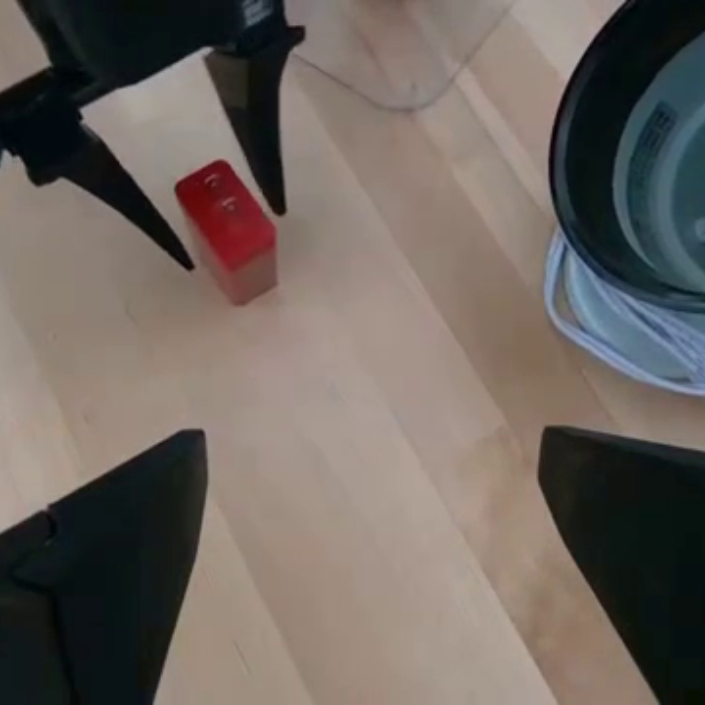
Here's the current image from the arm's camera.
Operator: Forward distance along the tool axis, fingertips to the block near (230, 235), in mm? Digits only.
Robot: 178
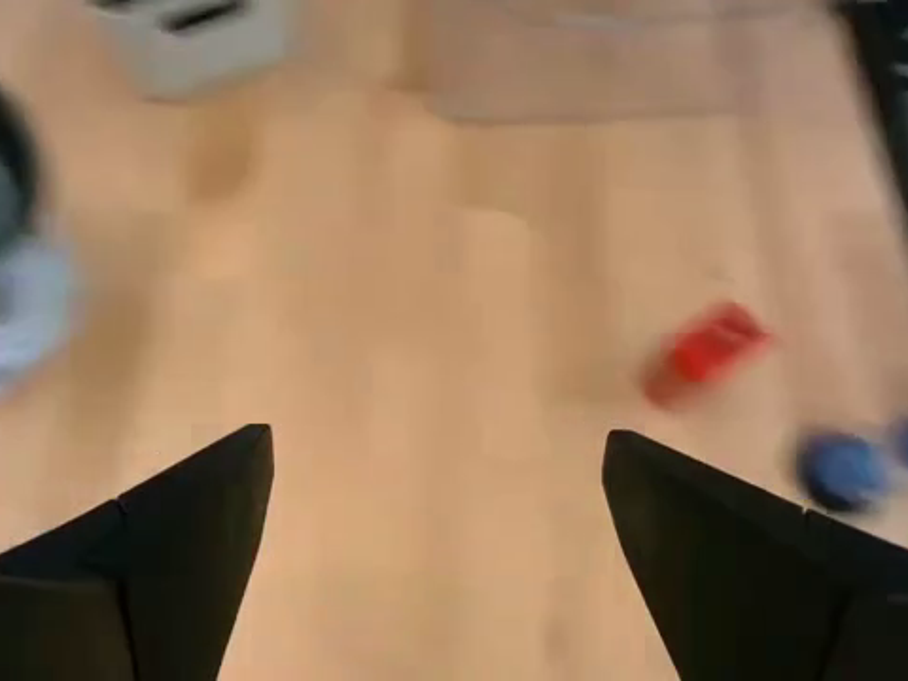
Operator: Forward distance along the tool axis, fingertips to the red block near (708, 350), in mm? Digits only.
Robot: 185
